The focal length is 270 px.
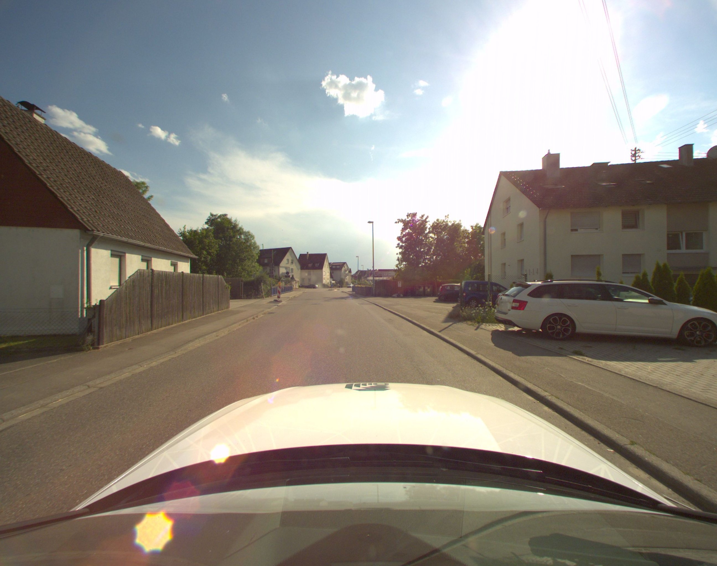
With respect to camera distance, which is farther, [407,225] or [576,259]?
[407,225]

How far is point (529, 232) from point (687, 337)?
14057 millimetres

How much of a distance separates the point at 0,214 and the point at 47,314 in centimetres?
265

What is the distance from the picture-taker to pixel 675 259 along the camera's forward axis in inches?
624

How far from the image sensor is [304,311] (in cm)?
1558

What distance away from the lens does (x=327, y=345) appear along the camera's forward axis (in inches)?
279

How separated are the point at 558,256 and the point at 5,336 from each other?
77.8ft

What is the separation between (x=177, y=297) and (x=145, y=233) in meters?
3.61

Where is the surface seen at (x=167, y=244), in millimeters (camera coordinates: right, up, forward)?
(-8971, 1667, 12288)

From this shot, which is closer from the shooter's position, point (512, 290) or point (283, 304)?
point (512, 290)

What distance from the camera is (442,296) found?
2323 centimetres

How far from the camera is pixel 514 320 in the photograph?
6730 mm

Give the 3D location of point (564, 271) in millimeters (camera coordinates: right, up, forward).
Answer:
(12543, 585, 16779)

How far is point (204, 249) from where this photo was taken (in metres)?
30.3

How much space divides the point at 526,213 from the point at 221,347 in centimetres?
2039

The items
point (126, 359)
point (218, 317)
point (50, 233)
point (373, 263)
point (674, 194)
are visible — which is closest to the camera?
point (126, 359)

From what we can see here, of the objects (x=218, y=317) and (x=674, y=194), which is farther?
(x=674, y=194)

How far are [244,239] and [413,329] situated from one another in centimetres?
3782

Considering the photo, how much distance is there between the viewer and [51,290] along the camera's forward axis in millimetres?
7013

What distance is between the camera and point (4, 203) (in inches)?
265

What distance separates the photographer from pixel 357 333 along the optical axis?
8.76 meters

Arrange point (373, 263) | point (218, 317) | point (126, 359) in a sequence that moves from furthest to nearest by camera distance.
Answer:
point (373, 263), point (218, 317), point (126, 359)

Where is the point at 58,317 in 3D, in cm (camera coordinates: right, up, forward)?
(-799, -94, 703)
